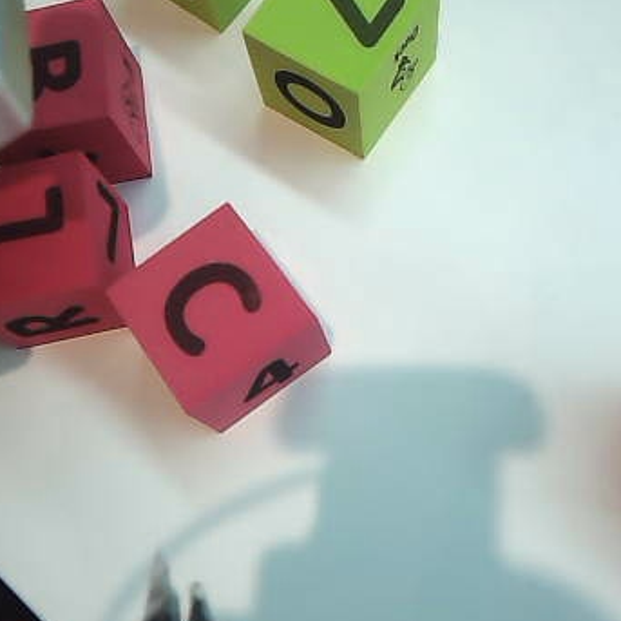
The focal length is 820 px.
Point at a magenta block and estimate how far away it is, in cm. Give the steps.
Pixel: (221, 323)
Endpoints: (166, 245), (272, 394)
Apparent span = sqrt((272 - 166)**2 + (394 - 245)**2) = 183 px
Actual span ~ 6.3 cm
Depth = focal length * actual span / apparent span = 820 * 6.3 / 183 = 28.2 cm
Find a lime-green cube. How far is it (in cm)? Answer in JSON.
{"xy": [343, 37], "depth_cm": 27.8}
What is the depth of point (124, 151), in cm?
31.2
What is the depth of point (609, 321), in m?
0.286
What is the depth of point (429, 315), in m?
0.298
